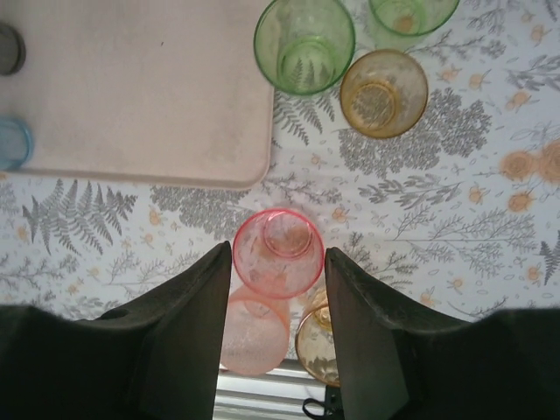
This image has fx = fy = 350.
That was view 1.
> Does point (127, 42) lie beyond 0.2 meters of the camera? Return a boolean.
true
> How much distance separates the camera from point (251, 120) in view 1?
0.378 meters
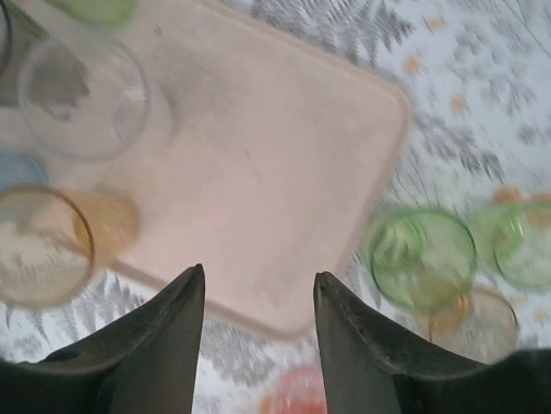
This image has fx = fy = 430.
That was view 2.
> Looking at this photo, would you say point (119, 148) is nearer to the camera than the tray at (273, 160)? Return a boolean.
true
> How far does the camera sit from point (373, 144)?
0.413 meters
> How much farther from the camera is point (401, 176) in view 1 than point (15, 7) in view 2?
0.088 meters
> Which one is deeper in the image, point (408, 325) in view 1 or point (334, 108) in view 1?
point (334, 108) in view 1
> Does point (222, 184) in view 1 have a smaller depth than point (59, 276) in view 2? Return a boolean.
false
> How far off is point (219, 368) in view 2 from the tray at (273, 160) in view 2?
0.216 meters
